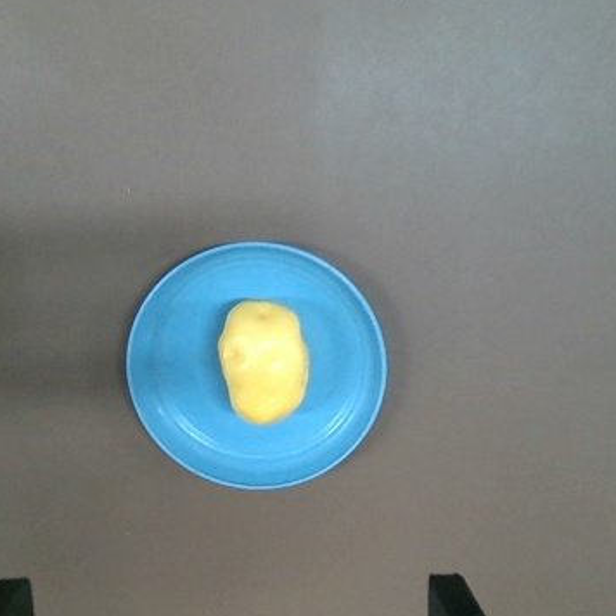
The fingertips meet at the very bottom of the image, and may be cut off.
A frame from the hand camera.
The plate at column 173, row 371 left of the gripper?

yes

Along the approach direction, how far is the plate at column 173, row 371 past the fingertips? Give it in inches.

Around 14.5 in forward.

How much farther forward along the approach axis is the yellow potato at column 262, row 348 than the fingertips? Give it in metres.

Around 0.313 m forward.

